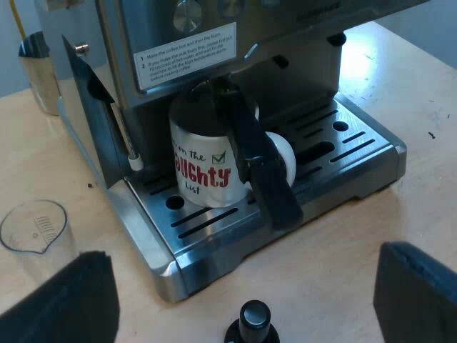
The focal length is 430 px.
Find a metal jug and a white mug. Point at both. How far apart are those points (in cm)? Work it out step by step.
Metal jug: pixel (40, 71), depth ≈ 54.8 cm
White mug: pixel (204, 172), depth ≈ 38.6 cm
Difference in the image plane ≈ 25.3 cm
Depth difference = 54.8 - 38.6 = 16.2 cm
Total distance = √(difference in the image plane² + depth difference²) = √(25.3² + 16.2²) = 30.0 cm
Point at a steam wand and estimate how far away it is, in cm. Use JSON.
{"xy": [125, 135], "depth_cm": 39.5}
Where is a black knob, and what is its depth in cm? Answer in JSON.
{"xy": [253, 321], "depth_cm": 33.7}
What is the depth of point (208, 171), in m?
0.39
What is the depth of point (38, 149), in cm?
55.7
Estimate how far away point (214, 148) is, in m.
0.36
